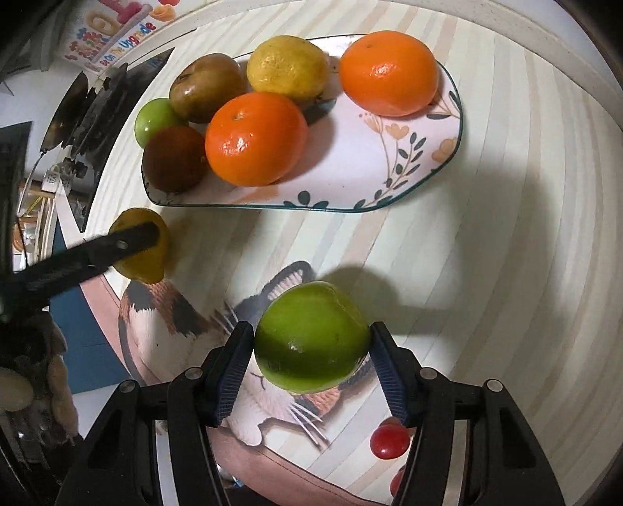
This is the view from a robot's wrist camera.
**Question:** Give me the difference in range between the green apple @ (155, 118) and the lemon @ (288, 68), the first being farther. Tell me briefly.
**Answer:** by 4 centimetres

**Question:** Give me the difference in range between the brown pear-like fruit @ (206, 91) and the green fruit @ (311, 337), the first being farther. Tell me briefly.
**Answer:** by 4 centimetres

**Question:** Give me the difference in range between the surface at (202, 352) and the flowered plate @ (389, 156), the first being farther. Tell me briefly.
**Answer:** by 5 centimetres

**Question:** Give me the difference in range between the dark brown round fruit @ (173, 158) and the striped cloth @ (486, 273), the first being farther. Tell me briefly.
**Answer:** by 2 centimetres

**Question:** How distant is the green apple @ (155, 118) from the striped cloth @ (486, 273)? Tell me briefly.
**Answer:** Looks like 27 centimetres.

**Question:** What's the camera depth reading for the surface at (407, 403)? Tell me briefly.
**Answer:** Maybe 6 centimetres.

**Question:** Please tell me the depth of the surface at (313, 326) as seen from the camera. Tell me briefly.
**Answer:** Roughly 9 centimetres from the viewpoint.

